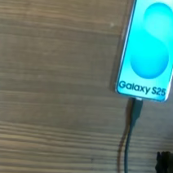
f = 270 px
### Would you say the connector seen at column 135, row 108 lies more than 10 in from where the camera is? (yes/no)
Yes.

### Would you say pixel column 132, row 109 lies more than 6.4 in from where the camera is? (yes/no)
Yes.

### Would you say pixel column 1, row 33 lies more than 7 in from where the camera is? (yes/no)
Yes.

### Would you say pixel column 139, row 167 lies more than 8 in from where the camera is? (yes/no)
Yes.

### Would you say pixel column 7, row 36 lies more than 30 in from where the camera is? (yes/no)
No.

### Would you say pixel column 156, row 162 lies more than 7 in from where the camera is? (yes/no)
Yes.

